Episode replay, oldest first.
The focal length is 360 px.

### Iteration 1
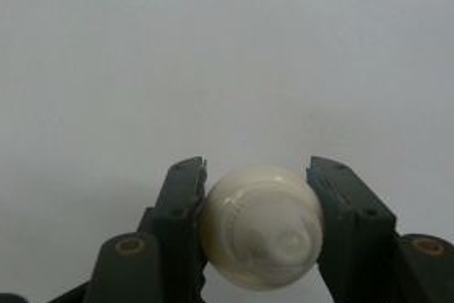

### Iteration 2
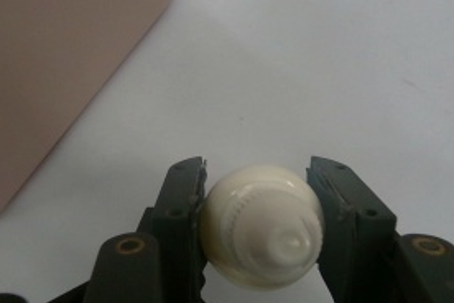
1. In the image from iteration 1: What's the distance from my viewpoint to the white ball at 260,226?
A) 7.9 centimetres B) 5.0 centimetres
A
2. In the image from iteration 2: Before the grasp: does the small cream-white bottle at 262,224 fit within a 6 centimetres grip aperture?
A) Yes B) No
A
